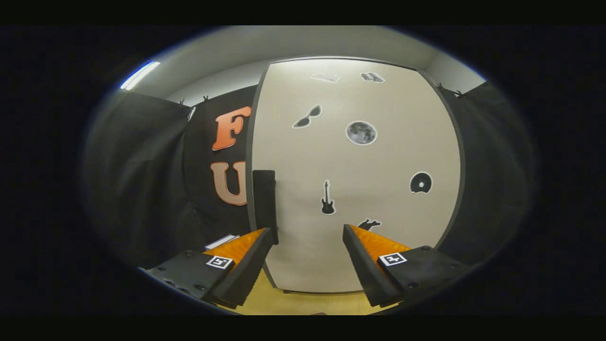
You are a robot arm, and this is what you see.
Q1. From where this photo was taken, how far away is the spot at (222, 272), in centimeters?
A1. 5.9cm.

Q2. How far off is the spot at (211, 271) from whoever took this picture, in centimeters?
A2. 5.7cm.

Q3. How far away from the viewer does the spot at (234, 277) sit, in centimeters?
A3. 6.1cm.

